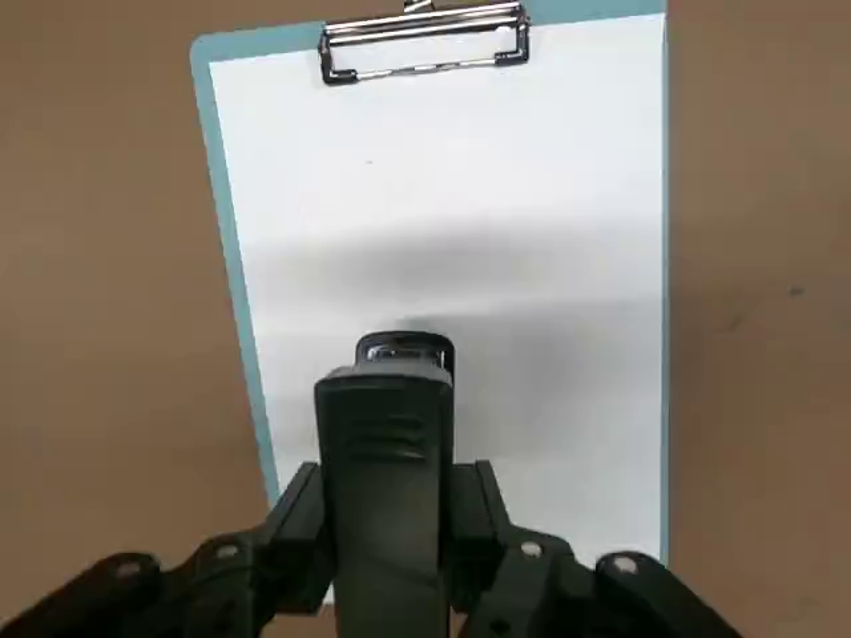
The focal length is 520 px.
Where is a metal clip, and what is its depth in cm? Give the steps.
Location: (418, 23)
Endpoints: (318, 49), (528, 25)
Span in pixels = sqrt((528 - 318)^2 + (49 - 25)^2) = 211 px
True span ≈ 9.5 cm
Depth = focal length * true span / span in pixels = 520 * 9.5 / 211 = 23.4 cm
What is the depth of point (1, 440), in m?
0.286
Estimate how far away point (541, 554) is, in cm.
10.1
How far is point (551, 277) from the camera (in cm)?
25.8
